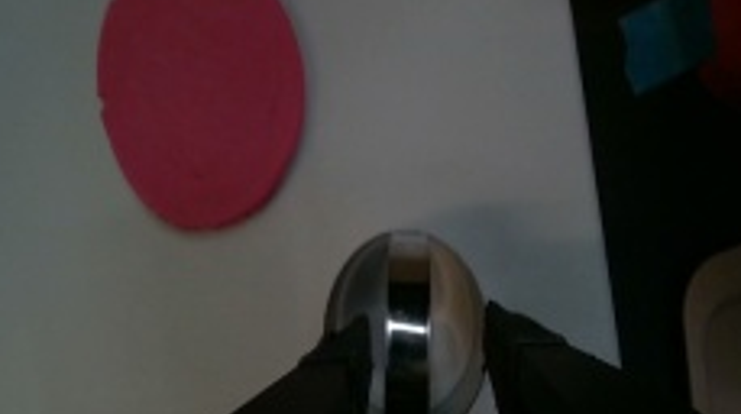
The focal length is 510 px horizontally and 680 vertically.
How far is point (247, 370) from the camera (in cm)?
19.6
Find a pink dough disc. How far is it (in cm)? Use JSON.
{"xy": [208, 85], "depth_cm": 18.8}
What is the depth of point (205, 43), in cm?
18.7
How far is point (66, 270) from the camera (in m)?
0.196
